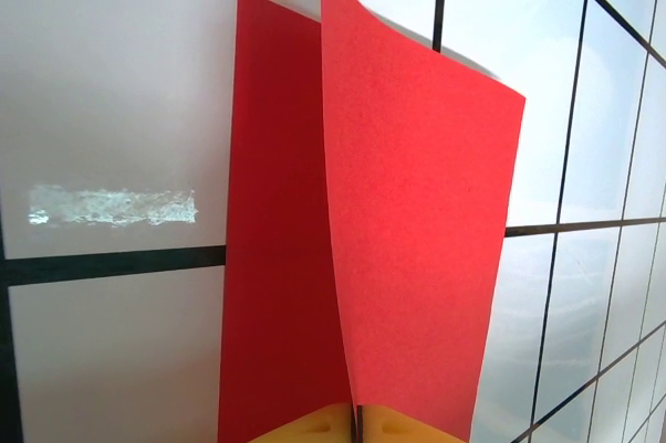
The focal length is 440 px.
the paper @ (417, 132) sideways distance from gripper (millimeters; count right as positive)	16
Up or down in image to aim the jaws at the paper @ (417, 132)	up
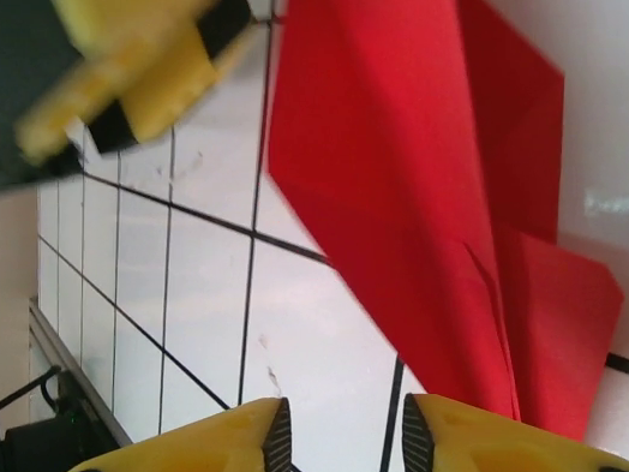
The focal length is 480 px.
the red paper @ (415, 144) sideways distance from gripper (millimeters; use signs: + is right)	22
Up or down in image to aim the jaws at the red paper @ (415, 144)	up
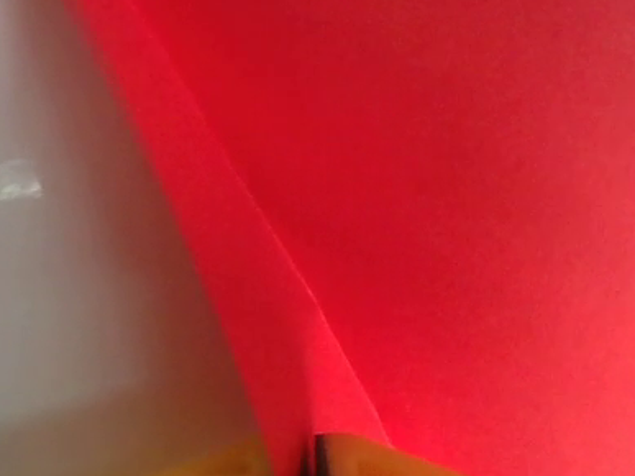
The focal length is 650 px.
the red paper @ (476, 102) sideways distance from gripper (millimeters; count right as positive)	25
Up or down in image to aim the jaws at the red paper @ (476, 102)	up
